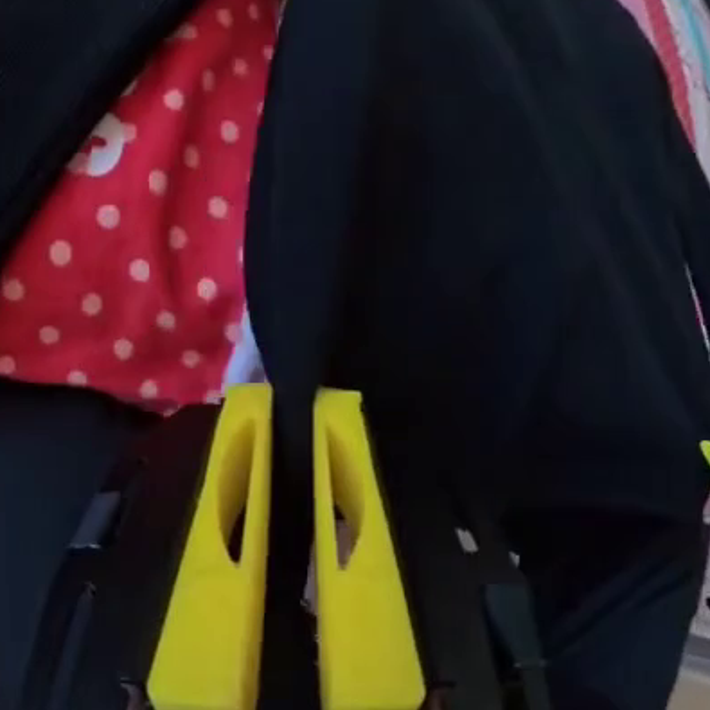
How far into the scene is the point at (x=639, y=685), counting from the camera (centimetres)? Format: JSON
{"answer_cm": 47.1}
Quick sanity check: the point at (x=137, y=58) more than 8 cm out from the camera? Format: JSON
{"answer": true}
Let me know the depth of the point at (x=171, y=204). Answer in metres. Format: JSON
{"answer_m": 0.200}
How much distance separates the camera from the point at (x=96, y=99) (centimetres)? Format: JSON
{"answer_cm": 17.7}
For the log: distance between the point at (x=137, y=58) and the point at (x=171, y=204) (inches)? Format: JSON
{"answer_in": 2.6}
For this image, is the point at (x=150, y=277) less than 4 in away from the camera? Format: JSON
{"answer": false}
